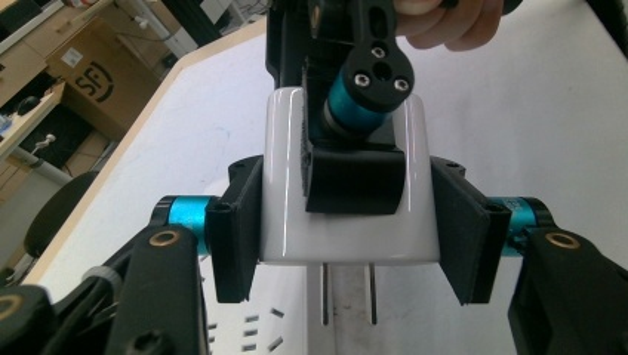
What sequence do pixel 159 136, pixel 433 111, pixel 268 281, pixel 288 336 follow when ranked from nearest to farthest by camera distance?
pixel 288 336 → pixel 268 281 → pixel 433 111 → pixel 159 136

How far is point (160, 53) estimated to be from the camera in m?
3.611

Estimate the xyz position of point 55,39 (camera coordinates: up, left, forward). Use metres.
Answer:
(1.277, 2.381, 2.947)

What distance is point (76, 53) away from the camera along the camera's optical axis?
301.9 cm

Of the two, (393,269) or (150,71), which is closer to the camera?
(393,269)

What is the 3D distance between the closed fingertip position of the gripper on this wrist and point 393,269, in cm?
7.5

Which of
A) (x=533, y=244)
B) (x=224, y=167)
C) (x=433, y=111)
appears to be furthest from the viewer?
(x=224, y=167)

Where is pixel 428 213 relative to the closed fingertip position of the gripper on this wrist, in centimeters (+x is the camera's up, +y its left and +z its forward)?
(-0.4, -2.1, -2.4)

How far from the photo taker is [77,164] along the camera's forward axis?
2837 millimetres

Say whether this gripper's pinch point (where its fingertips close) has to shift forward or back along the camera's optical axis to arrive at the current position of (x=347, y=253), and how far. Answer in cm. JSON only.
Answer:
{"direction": "back", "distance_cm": 2.9}

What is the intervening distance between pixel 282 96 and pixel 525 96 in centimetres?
16.9

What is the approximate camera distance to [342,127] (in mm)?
80

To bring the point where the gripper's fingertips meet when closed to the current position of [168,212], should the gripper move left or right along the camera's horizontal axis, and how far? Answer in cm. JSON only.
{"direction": "left", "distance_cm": 4.8}

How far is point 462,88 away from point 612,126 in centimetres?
8.8

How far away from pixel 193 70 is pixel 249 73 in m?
0.191

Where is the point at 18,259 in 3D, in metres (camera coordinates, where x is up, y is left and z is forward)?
(-0.574, 2.032, 2.200)

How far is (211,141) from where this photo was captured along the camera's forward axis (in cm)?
36.3

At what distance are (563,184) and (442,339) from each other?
94 millimetres

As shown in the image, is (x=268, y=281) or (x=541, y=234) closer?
(x=541, y=234)

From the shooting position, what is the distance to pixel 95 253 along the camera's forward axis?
31.8cm

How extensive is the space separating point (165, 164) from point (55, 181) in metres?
2.432

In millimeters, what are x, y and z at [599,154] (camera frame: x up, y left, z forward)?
(11, -137, 152)

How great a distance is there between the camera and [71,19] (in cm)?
301.9

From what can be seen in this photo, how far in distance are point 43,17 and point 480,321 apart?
4001 millimetres

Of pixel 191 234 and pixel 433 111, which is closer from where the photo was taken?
pixel 191 234

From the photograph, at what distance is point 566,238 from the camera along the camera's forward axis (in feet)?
0.220

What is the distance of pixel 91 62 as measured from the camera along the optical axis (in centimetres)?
311.2
